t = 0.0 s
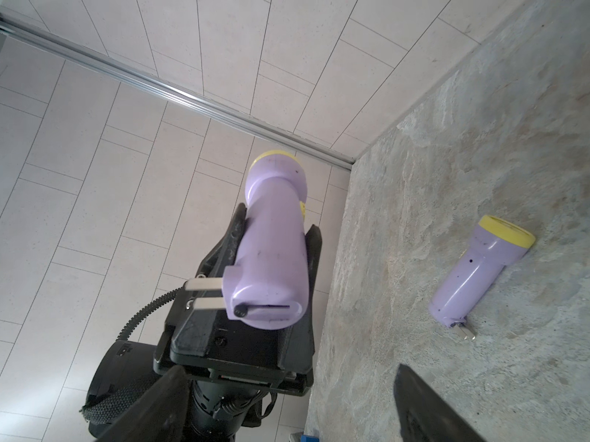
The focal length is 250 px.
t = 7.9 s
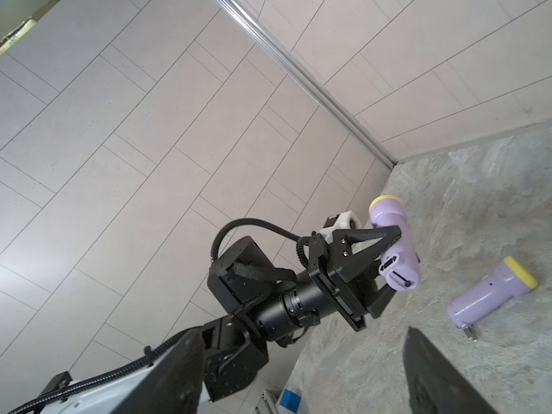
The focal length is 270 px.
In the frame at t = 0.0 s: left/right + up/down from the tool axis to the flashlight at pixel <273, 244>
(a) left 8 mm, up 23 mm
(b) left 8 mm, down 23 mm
a
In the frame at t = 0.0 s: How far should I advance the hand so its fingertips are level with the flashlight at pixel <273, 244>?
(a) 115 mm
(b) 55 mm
b
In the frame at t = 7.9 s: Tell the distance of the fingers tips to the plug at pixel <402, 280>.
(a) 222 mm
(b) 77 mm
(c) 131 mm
a
